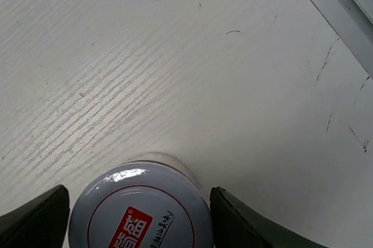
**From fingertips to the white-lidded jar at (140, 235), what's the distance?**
~2.6 cm.

